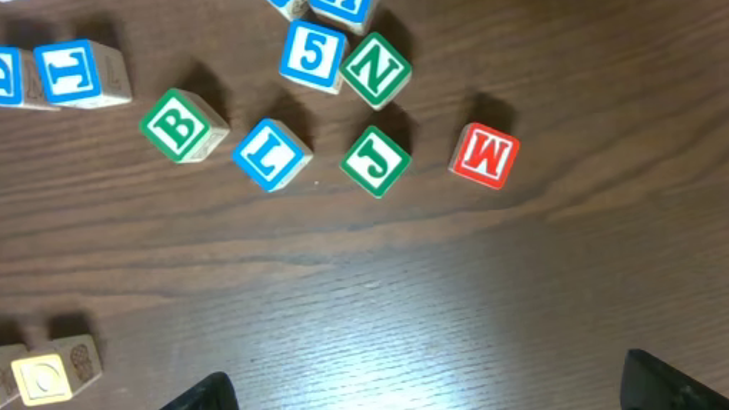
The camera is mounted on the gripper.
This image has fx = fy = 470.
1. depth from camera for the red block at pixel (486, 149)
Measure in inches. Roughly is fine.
~10 inches
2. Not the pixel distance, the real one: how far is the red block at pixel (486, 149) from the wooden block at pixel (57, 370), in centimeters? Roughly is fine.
~29 centimeters
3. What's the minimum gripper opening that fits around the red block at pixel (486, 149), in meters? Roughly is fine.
~0.03 meters
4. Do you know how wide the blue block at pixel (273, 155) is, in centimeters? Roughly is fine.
~3 centimeters
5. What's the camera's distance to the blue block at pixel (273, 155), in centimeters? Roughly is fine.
~26 centimeters
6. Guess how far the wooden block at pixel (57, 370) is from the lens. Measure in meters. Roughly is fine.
~0.28 meters
